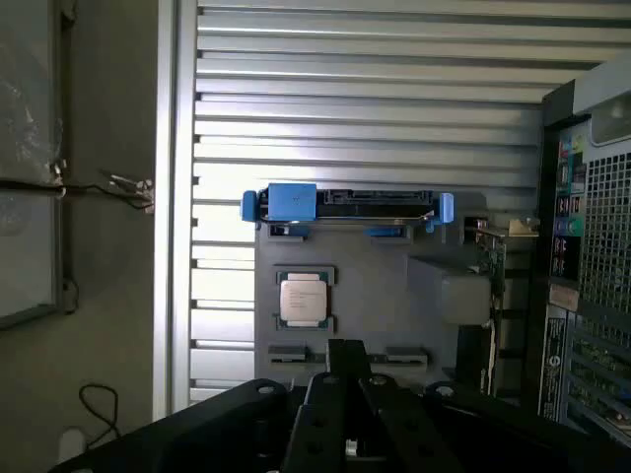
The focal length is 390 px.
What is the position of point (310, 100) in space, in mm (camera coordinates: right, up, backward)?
(-4, 136, -372)

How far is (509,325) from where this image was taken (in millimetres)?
375

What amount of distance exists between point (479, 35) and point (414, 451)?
0.398 metres

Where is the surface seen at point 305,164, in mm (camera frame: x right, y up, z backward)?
(-9, 74, -373)

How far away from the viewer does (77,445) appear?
1.282m

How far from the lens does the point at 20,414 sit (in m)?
1.296

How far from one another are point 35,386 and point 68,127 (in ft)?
2.843

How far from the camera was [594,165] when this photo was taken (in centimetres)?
30.0

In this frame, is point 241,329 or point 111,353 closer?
point 241,329

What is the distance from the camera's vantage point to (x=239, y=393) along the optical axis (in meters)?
0.099

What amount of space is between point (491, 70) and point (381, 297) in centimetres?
24.0

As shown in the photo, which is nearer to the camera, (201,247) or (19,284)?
(201,247)

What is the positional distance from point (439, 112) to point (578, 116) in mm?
113

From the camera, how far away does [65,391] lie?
1281 mm

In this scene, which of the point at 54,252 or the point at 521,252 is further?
the point at 54,252

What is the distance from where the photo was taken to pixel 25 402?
129.2 centimetres

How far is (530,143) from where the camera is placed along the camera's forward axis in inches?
14.45

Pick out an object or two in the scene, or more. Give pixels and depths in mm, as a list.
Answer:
- blue bracket [344,206]: 217 mm
- square silver processor [305,299]: 355 mm
- tray [394,295]: 366 mm
